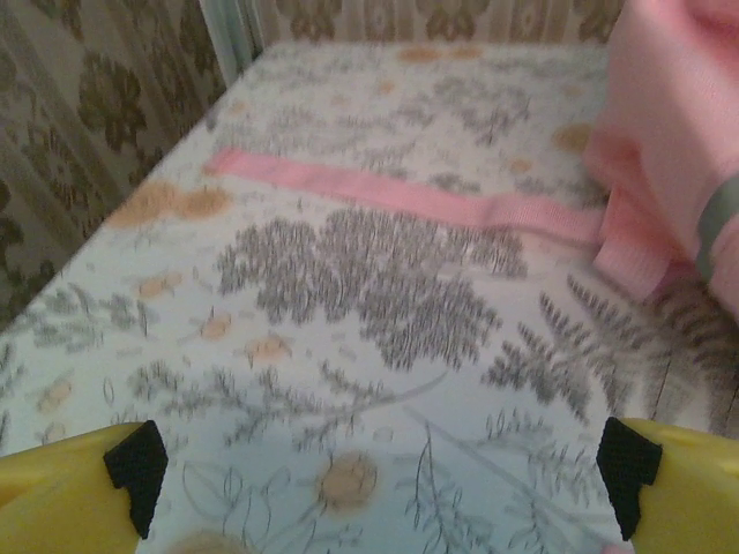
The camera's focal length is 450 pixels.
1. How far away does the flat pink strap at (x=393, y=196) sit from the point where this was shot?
26.0 cm.
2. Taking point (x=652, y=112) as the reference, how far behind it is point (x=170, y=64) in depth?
23.9 cm.
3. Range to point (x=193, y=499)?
15.4 cm.
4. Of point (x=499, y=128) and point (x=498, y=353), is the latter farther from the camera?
No.
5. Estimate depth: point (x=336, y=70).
38.5 cm.
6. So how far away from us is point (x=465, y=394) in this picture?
17.3 cm.
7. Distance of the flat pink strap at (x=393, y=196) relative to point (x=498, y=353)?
11.6 cm.
